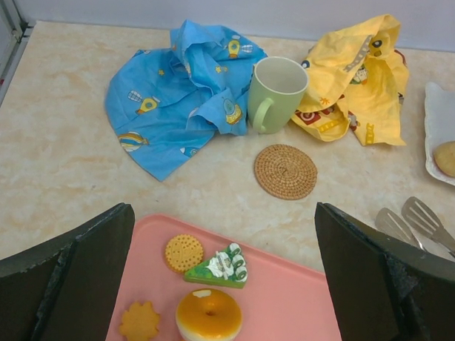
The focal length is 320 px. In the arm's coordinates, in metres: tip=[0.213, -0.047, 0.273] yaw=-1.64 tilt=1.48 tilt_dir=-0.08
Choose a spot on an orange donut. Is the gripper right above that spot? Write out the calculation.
Orange donut: at (207, 316)
Where the gripper would land: (196, 310)
Offset right in the image ≈ 0.012 m
Offset up in the image ≈ -0.007 m
Image right, in the arm's axes = (cos(yaw), sin(yaw)) = (cos(-1.64), sin(-1.64)) = (-0.069, -0.998)
Image up, in the arm's axes = (-sin(yaw), cos(yaw)) = (0.998, -0.069)
Move = offset right * image right + offset up * image up = 0.012 * (-0.069, -0.998) + (-0.007) * (0.998, -0.069) = (-0.008, -0.011) m
Goal = tip + move = (0.213, -0.047) + (-0.008, -0.011) = (0.205, -0.058) m
Distance to move = sqrt((-0.008)^2 + (-0.011)^2) = 0.014 m
Lined up (within 0.02 m)? 0.014 < 0.02, so yes
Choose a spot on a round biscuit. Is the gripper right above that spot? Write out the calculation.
Round biscuit: at (184, 251)
Where the gripper would land: (196, 310)
Offset right in the image ≈ -0.017 m
Offset up in the image ≈ 0.072 m
Image right, in the arm's axes = (cos(yaw), sin(yaw)) = (cos(-1.64), sin(-1.64)) = (-0.069, -0.998)
Image up, in the arm's axes = (-sin(yaw), cos(yaw)) = (0.998, -0.069)
Move = offset right * image right + offset up * image up = -0.017 * (-0.069, -0.998) + 0.072 * (0.998, -0.069) = (0.073, 0.012) m
Goal = tip + move = (0.213, -0.047) + (0.073, 0.012) = (0.286, -0.035) m
Distance to move = sqrt(0.073^2 + 0.012^2) = 0.074 m
Lined up (within 0.02 m)? 0.074 >= 0.02, so no
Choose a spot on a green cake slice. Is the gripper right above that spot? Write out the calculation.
Green cake slice: at (218, 265)
Where the gripper would land: (196, 310)
Offset right in the image ≈ 0.022 m
Offset up in the image ≈ 0.048 m
Image right, in the arm's axes = (cos(yaw), sin(yaw)) = (cos(-1.64), sin(-1.64)) = (-0.069, -0.998)
Image up, in the arm's axes = (-sin(yaw), cos(yaw)) = (0.998, -0.069)
Move = offset right * image right + offset up * image up = 0.022 * (-0.069, -0.998) + 0.048 * (0.998, -0.069) = (0.046, -0.025) m
Goal = tip + move = (0.213, -0.047) + (0.046, -0.025) = (0.259, -0.072) m
Distance to move = sqrt(0.046^2 + (-0.025)^2) = 0.052 m
Lined up (within 0.02 m)? 0.052 >= 0.02, so no
